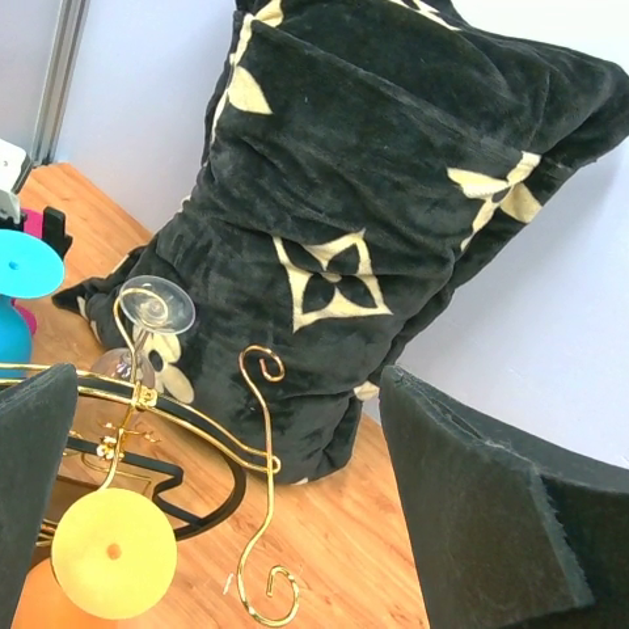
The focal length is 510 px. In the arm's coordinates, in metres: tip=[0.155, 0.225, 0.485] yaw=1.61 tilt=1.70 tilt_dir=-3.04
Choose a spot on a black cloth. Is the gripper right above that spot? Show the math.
Black cloth: at (389, 138)
Where the gripper would land: (80, 603)
Gap right in the picture ≈ 0.157 m
Gap up in the picture ≈ 0.357 m
Picture right, in the arm's axes = (cos(yaw), sin(yaw)) = (cos(1.61), sin(1.61)) = (-0.039, 0.999)
Picture up, in the arm's axes = (-sin(yaw), cos(yaw)) = (-0.999, -0.039)
Move = gap right × picture right + gap up × picture up = 0.157 × (-0.039, 0.999) + 0.357 × (-0.999, -0.039) = (-0.363, 0.143) m
Goal = tip + move = (0.155, 0.225) + (-0.363, 0.143) = (-0.208, 0.368) m
Length of the move = √((-0.363)² + 0.143²) = 0.390 m
Lined up (within 0.02 m)? 0.390 ≥ 0.02, so no
